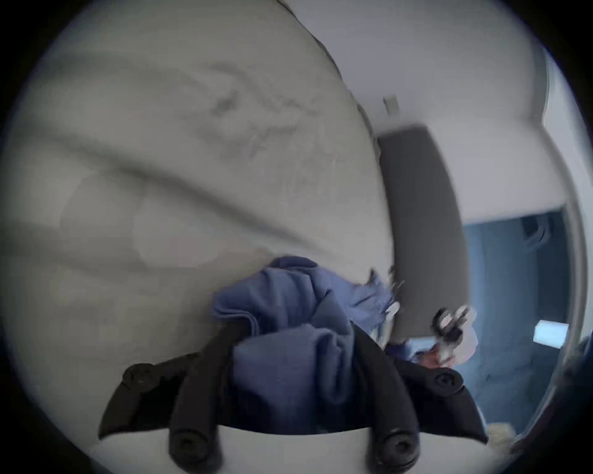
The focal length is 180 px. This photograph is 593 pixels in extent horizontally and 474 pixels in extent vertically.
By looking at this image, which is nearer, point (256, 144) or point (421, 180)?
point (256, 144)

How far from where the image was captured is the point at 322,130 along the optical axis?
0.893 feet

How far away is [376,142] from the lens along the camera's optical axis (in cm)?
122.6

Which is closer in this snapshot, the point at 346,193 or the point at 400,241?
the point at 346,193

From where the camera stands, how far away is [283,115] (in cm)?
17.4

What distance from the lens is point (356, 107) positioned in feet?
2.921

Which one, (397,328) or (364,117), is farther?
(364,117)

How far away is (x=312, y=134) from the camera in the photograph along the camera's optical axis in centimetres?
23.4

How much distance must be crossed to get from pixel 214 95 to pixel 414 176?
1.316 m

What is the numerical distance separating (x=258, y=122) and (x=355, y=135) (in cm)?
57.1

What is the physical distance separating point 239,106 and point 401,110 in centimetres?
145.3

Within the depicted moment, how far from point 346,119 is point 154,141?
0.578 metres

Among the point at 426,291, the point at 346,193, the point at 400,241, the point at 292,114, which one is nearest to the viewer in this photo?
the point at 292,114

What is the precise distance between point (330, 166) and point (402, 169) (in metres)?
1.138

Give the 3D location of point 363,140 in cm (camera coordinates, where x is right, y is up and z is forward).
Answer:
(31.1, 45.4, 70.6)

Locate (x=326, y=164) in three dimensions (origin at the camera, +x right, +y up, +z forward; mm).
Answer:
(48, 118, 268)

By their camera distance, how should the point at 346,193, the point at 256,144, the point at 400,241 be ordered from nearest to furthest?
the point at 256,144, the point at 346,193, the point at 400,241

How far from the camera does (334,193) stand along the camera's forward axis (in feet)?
0.923

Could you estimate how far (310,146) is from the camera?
22.6 cm

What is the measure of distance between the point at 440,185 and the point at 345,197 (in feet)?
3.469

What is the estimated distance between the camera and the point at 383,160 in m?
1.191

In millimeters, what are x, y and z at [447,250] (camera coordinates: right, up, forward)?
(870, -71, 768)

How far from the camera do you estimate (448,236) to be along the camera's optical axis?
30.90 inches
